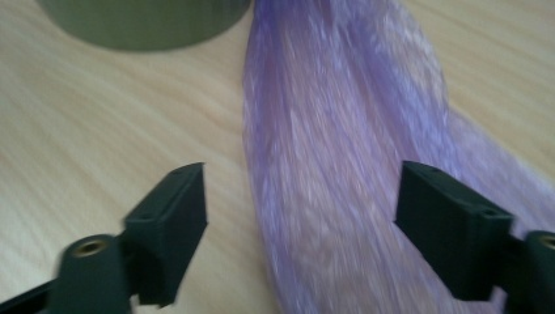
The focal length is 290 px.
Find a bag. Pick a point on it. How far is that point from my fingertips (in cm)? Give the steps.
Where the fingertips would meet: at (299, 173), depth ≈ 11.2 cm
Bag: at (340, 172), depth ≈ 15.7 cm
Ahead = object depth − fingertip depth = 15.7 − 11.2 = 4.5 cm
Right of the fingertips ≈ 2.6 cm
Down from the fingertips ≈ 0.2 cm
Straight-line distance = √(ahead² + right² + down²) = √(4.5² + 2.6² + 0.2²) = 5.2 cm
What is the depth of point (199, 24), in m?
0.195
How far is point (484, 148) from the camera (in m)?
0.187
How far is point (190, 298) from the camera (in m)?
0.126
